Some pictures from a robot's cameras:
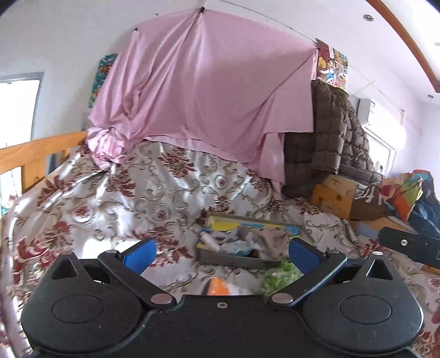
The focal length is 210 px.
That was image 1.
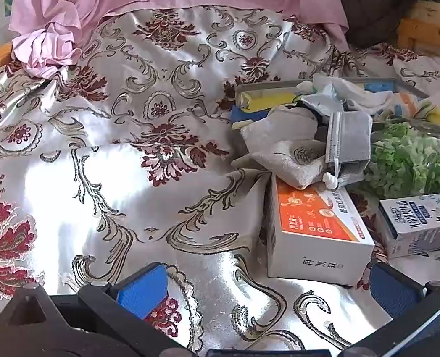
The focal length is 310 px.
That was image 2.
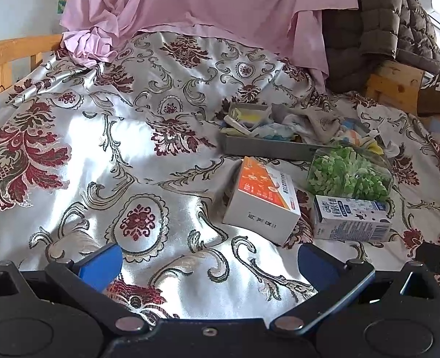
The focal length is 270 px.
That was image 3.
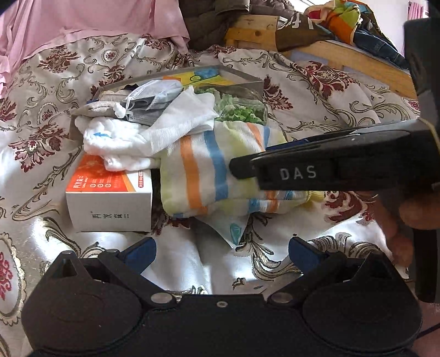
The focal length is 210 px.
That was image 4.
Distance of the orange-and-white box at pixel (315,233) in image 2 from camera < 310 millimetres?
yes
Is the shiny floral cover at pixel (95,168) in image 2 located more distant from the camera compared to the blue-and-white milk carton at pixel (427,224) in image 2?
yes
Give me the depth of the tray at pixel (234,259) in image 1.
481 millimetres
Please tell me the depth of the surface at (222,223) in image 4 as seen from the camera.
178 millimetres
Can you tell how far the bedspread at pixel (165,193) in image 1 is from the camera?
685 millimetres
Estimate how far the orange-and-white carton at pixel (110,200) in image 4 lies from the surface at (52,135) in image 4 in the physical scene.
290 millimetres
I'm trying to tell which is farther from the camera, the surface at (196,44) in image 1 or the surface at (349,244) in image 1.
the surface at (196,44) in image 1
